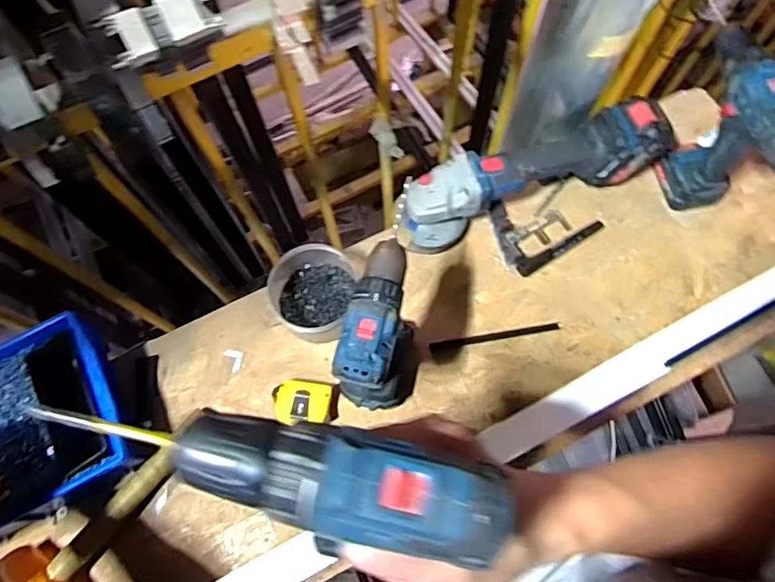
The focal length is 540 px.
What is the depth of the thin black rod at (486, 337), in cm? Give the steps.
Edge pixels: (429, 349), (558, 324)
Actual size ≈ 17.7 cm
Size in pixels = √((558 − 429)² + (349 − 324)²) = 131 px
Depth = focal length × actual size ÷ size in pixels = 540 × 17.7 ÷ 131 = 73.0 cm
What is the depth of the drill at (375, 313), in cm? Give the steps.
Edge pixels: (396, 239), (358, 406)
Actual size ≈ 19.6 cm
Size in pixels = √((396 − 358)² + (406 − 239)²) = 171 px
Depth = focal length × actual size ÷ size in pixels = 540 × 19.6 ÷ 171 = 61.9 cm
